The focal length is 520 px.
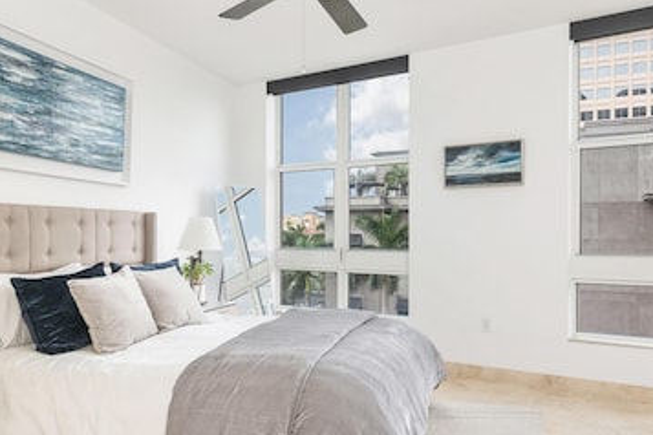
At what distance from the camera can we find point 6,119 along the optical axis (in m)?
3.17

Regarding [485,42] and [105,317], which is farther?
[485,42]

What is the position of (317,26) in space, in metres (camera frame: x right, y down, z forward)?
(-0.06, -1.46, 4.08)

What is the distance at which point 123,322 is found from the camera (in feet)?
9.05

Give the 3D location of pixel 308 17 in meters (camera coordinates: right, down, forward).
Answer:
(-0.12, -1.47, 3.93)

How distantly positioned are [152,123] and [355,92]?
1.90 metres

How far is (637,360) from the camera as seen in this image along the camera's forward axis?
3611mm

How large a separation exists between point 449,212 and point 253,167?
82.8 inches

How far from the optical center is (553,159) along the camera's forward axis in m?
4.00

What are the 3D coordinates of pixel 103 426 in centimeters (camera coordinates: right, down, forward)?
(-94, 89, 226)

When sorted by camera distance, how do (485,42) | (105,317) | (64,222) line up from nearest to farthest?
(105,317) < (64,222) < (485,42)

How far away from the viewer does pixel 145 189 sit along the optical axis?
4.34 metres

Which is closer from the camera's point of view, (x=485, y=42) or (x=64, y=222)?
(x=64, y=222)

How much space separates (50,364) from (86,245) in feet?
4.25

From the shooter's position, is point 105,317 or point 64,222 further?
point 64,222

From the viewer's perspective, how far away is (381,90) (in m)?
5.00

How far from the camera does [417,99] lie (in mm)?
4628

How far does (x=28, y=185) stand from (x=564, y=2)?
3706mm

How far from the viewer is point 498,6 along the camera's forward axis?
12.1 feet

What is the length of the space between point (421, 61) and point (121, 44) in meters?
2.42

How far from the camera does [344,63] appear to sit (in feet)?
16.1

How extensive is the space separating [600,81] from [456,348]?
243 cm

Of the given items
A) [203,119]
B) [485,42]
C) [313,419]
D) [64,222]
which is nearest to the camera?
[313,419]
